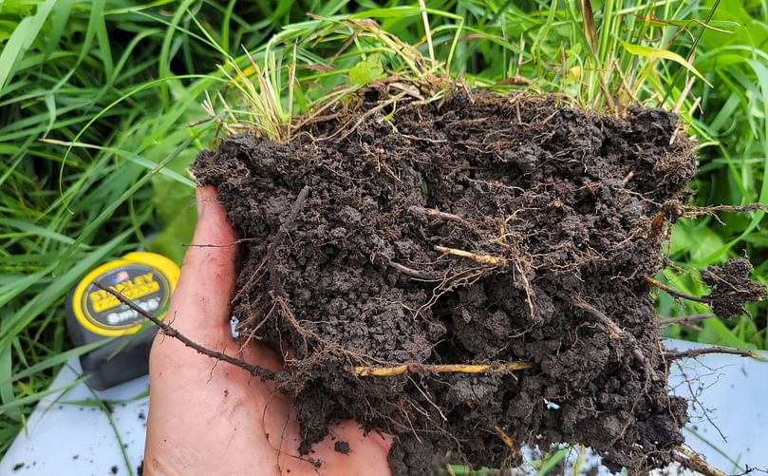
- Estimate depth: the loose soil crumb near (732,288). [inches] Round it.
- I'd estimate 10 in.
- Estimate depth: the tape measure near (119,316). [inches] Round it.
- I'd estimate 15 in.
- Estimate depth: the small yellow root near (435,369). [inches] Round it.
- I'd estimate 10 in.
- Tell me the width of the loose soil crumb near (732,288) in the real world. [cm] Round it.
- I'd estimate 2 cm.
